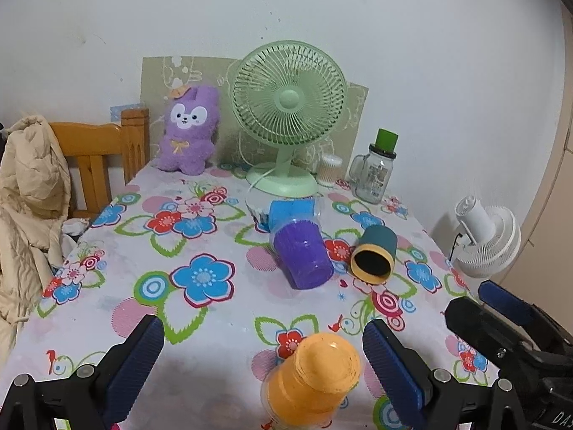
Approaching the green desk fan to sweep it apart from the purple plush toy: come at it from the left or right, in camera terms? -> Left
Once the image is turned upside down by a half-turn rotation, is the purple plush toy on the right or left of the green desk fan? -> Right
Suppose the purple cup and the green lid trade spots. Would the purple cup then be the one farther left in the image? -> No
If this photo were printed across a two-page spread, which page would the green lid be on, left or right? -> Right
